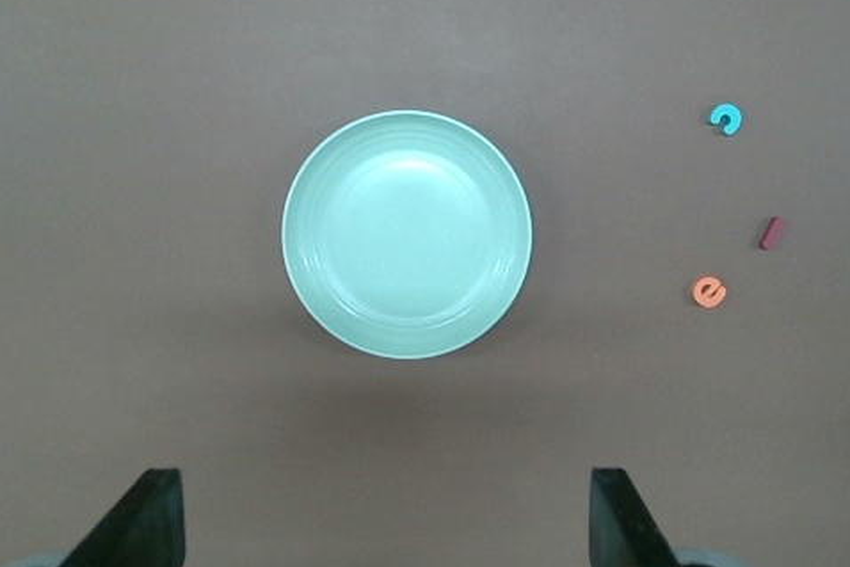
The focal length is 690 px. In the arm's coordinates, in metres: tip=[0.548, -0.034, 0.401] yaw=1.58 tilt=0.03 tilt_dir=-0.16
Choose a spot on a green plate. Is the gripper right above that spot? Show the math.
Green plate: at (404, 231)
Where the gripper would land: (422, 240)
Offset right in the picture: about -0.015 m
Offset up in the picture: about 0.007 m
Picture right, in the arm's axes = (cos(yaw), sin(yaw)) = (cos(1.58), sin(1.58)) = (-0.009, 1.000)
Picture up, in the arm's axes = (-sin(yaw), cos(yaw)) = (-1.000, -0.009)
Move = offset right * picture right + offset up * picture up = -0.015 * (-0.009, 1.000) + 0.007 * (-1.000, -0.009) = (-0.007, -0.015) m
Target = tip + move = (0.548, -0.034) + (-0.007, -0.015) = (0.541, -0.049) m
Length of the move = sqrt((-0.007)^2 + (-0.015)^2) = 0.017 m
Lined up (within 0.02 m)? 0.017 < 0.02, so yes
